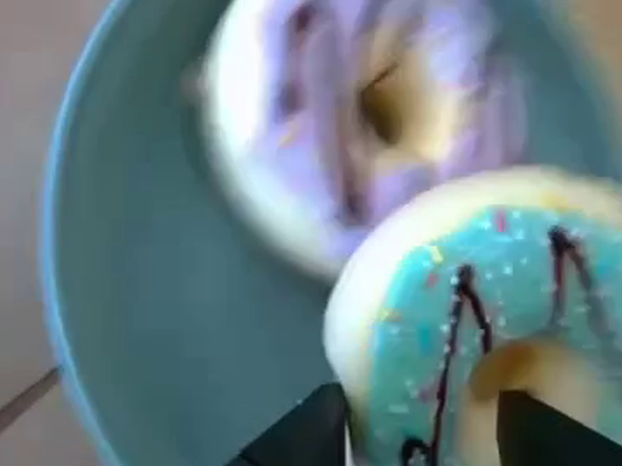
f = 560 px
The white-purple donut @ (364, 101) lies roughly seventy-three millimetres from the fingertips.
